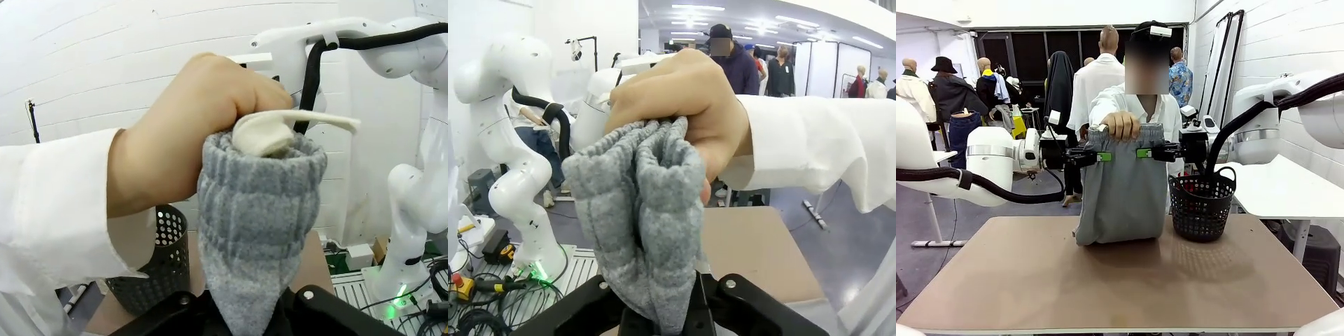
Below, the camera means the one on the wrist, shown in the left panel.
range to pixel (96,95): 1.76 m
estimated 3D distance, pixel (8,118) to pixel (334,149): 2.70 m
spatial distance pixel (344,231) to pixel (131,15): 2.14 m
